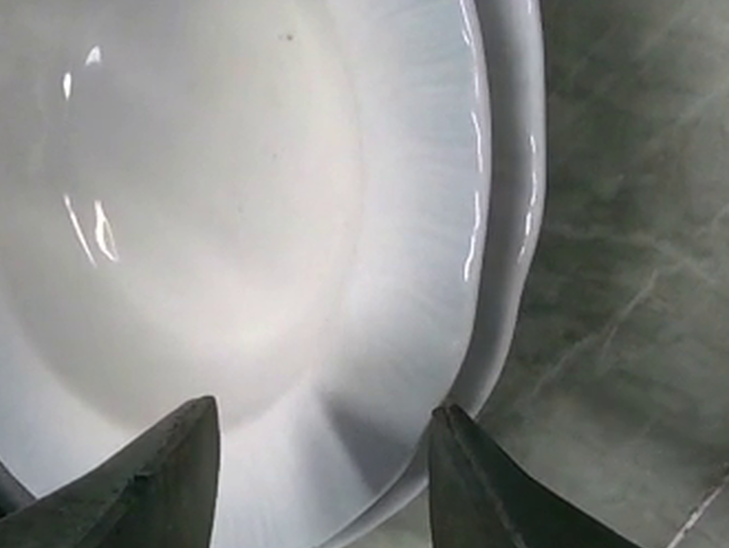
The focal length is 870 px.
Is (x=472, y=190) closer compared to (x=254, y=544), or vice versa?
(x=472, y=190)

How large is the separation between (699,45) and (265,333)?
109 millimetres

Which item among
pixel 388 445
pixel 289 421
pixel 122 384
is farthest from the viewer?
pixel 122 384

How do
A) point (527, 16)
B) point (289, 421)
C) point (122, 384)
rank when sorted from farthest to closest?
point (122, 384) → point (289, 421) → point (527, 16)

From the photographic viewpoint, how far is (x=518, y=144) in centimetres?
13.9

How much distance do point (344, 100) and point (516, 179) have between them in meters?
0.051

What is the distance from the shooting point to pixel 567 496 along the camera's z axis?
0.193 metres

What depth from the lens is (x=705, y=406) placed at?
0.172m

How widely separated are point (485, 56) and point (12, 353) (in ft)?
0.533

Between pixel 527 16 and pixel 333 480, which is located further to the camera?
pixel 333 480

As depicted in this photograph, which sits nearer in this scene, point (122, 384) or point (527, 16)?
point (527, 16)

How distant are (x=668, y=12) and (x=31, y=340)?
17.6cm

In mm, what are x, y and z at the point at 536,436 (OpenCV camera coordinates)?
(39, 37, 194)

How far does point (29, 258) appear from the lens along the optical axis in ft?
0.777

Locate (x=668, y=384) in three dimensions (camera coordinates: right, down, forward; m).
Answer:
(0.061, 0.022, 0.175)

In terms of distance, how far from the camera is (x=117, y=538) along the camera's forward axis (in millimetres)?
89

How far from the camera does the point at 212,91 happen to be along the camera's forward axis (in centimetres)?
20.3

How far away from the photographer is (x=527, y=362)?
0.629 ft

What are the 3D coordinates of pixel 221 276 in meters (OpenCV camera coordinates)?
(-0.035, 0.001, 0.210)

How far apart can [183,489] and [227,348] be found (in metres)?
0.091

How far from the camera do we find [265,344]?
201 millimetres

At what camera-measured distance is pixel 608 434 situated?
18.5 cm

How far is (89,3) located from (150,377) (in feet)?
0.309
